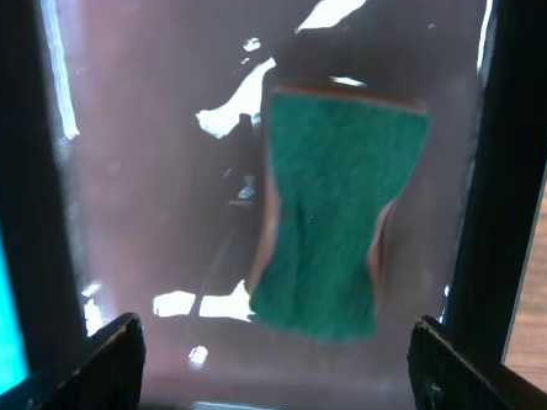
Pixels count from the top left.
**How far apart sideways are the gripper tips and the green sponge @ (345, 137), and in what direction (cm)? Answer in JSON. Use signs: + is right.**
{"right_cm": 2.2}

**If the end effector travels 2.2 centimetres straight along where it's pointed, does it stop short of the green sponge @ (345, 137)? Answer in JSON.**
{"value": true}

